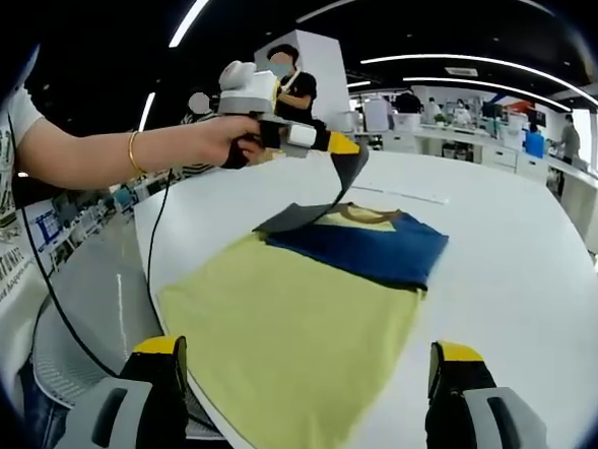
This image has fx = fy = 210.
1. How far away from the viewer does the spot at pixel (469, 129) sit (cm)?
Maybe 351.6 cm.
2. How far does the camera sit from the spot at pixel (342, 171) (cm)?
The spot at pixel (342, 171) sits about 27.9 cm away.
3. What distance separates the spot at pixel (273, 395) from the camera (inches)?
5.9 in, roughly.
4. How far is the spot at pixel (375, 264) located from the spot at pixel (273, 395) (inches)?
8.4 in
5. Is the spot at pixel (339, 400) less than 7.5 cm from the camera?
No.
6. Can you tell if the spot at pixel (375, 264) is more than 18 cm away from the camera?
Yes.
